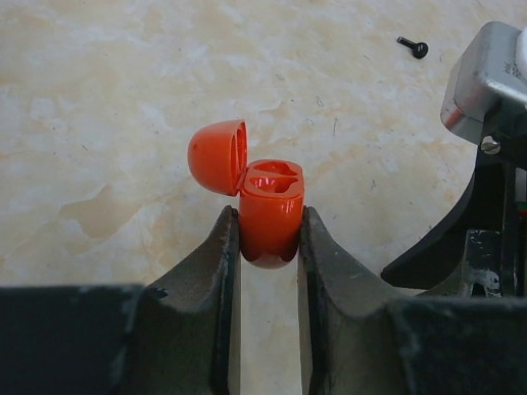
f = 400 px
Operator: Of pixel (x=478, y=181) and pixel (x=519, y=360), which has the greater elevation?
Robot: pixel (x=519, y=360)
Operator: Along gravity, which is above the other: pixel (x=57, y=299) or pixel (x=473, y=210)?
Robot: pixel (x=57, y=299)
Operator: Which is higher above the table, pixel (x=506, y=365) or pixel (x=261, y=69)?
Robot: pixel (x=506, y=365)
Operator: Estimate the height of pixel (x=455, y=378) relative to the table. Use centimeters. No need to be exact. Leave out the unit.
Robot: 19
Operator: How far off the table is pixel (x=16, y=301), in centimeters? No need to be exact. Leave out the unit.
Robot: 18
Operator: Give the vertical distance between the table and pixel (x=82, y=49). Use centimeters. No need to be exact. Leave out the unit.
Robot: 0
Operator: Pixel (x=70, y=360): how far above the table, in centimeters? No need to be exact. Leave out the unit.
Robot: 19
